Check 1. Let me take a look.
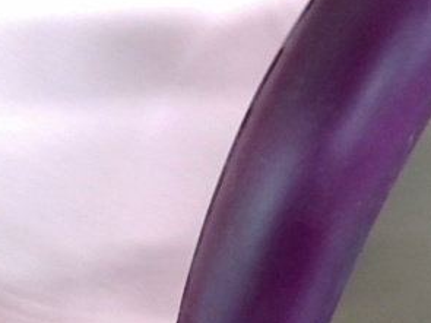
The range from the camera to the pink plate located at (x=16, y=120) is 20 cm.
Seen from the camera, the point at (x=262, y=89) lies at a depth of 12 cm.
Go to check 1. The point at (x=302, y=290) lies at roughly 12 cm from the camera.
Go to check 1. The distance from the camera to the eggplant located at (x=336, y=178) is 11 cm.
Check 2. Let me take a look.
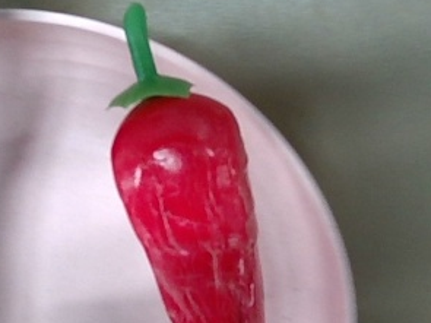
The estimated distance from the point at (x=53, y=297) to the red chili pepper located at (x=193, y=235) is 9 cm.
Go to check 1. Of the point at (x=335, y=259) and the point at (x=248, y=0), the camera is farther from the point at (x=248, y=0).
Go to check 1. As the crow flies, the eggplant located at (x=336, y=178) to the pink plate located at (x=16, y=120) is 13 cm.
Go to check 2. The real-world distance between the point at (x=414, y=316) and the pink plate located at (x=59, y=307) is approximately 12 cm.
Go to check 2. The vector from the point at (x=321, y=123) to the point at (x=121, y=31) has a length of 7 cm.
